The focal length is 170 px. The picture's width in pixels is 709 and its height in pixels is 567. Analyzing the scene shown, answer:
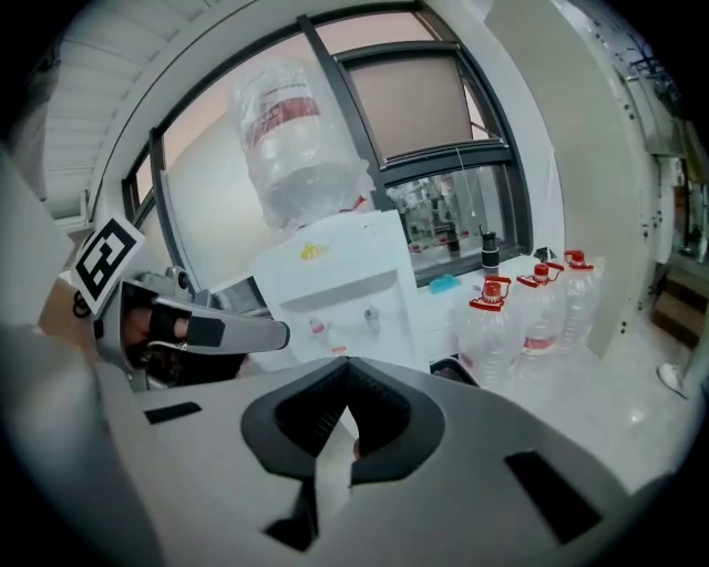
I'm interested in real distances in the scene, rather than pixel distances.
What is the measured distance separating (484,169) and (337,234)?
4.429 ft

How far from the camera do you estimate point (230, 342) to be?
9.6 centimetres

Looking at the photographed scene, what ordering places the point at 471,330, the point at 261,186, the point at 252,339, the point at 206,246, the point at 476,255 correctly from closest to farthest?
the point at 252,339, the point at 261,186, the point at 471,330, the point at 476,255, the point at 206,246

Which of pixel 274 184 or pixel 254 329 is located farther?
pixel 274 184

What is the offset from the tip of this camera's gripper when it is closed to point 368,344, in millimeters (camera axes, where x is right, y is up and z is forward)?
(47, -99, 265)

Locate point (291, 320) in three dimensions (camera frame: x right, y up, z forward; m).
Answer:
(-0.129, -0.090, 0.347)

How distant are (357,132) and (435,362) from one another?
1.189 m

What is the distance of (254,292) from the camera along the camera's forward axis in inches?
61.01

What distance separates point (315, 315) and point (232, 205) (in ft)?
3.766

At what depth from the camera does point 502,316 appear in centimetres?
42.9

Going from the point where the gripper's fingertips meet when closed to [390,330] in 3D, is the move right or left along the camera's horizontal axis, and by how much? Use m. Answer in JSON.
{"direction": "right", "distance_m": 0.093}

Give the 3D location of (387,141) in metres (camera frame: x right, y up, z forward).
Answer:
(0.207, 0.794, 0.786)

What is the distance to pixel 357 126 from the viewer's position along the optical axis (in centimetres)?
69.3

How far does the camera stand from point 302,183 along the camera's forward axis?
0.297m

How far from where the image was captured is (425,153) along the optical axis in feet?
2.351

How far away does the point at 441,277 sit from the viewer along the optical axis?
0.908 meters

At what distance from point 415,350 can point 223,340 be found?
34.9 cm

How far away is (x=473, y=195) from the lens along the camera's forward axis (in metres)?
1.048

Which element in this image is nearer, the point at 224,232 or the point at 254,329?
the point at 254,329

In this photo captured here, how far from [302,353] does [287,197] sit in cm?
35.0

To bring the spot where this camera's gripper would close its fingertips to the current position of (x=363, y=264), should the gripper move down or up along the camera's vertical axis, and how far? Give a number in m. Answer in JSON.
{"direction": "up", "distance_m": 0.079}

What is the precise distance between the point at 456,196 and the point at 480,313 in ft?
3.424

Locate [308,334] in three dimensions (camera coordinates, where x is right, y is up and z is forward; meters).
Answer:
(-0.099, -0.129, 0.370)

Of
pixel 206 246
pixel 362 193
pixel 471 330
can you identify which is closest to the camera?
pixel 362 193

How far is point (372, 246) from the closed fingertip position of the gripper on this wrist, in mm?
200

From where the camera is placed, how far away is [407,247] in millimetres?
271
